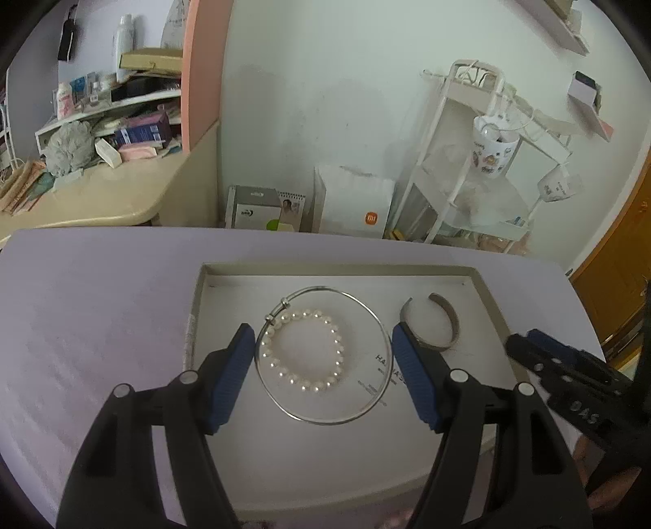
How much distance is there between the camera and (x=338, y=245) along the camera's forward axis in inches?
10.79

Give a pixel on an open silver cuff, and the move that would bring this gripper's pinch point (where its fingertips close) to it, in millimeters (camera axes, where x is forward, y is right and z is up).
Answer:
(453,320), offset (99, 133, -22)

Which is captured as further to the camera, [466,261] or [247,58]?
[247,58]

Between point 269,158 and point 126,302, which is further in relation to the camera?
point 269,158

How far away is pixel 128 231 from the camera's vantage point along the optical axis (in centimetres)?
22.1

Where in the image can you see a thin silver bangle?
(366,313)

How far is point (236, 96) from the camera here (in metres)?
0.51

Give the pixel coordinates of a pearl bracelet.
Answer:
(302, 350)

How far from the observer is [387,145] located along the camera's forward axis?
0.67m

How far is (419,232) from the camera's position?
0.76 meters

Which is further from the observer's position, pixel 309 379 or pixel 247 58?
pixel 247 58

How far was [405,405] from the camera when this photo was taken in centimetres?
16.7

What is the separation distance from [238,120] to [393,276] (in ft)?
1.94

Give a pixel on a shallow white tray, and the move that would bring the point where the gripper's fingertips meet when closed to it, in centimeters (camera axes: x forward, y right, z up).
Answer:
[212,276], offset (6.5, -9.4, 2.6)

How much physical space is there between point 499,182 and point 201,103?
26.71 inches

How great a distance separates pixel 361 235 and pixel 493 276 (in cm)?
48.9

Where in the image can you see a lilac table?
(102,305)

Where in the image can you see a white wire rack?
[468, 162]

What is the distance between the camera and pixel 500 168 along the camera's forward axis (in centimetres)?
37.3

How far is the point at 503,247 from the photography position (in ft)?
2.60

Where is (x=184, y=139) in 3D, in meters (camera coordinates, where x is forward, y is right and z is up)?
(0.362, -0.254, 0.229)

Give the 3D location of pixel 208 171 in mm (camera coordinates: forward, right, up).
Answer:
(548, -289, 237)

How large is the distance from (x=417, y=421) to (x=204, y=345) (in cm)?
17.3
